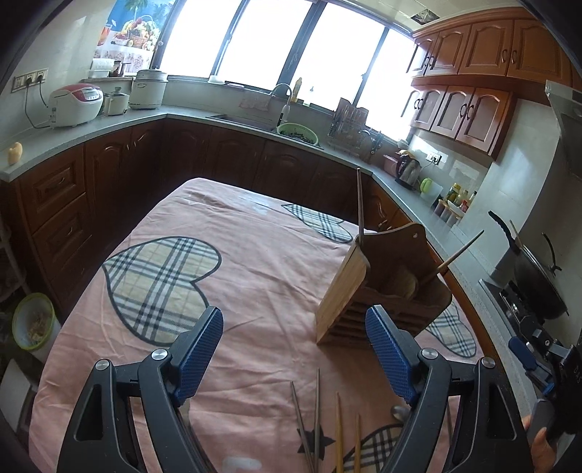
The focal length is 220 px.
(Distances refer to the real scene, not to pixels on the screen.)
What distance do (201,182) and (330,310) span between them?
0.47 m

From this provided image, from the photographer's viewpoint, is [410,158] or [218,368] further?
[410,158]

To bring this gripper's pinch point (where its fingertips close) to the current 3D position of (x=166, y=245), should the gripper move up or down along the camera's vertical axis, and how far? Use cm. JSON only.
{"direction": "up", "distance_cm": 3.9}

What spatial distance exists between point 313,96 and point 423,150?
1111 mm

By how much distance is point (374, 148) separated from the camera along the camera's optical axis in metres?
1.62

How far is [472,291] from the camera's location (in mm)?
497

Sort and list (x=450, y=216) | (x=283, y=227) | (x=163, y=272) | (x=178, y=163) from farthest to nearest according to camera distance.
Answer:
(x=178, y=163) > (x=450, y=216) > (x=283, y=227) > (x=163, y=272)

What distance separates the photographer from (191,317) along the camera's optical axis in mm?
249

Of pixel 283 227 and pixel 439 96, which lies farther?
pixel 439 96

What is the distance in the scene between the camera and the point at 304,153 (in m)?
1.31

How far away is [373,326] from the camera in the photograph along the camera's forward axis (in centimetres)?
10.2

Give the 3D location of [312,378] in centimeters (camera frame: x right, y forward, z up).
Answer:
(2.2, 24.2, -15.9)

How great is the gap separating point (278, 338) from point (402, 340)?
0.22 meters

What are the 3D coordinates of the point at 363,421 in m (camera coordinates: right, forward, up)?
(0.085, 0.203, -0.212)

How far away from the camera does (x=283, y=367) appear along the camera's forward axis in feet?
0.80

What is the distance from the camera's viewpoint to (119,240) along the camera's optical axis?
3.501 feet

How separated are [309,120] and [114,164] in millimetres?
1475

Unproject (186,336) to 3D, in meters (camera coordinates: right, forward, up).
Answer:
(-0.045, 0.081, -0.037)

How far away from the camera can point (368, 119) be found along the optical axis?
179.6 centimetres

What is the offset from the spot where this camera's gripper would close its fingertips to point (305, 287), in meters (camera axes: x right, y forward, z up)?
(0.018, 0.238, -0.031)

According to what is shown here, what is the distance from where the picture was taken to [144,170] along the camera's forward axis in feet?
3.65

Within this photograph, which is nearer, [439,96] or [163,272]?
[163,272]

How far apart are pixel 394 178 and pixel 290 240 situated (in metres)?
1.45

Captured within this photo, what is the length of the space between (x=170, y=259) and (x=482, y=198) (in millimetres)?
1246

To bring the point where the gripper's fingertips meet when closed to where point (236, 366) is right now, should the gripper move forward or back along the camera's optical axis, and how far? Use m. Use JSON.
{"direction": "forward", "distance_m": 0.092}

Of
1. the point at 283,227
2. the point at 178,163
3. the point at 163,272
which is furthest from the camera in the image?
the point at 178,163

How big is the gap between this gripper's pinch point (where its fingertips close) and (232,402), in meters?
0.15
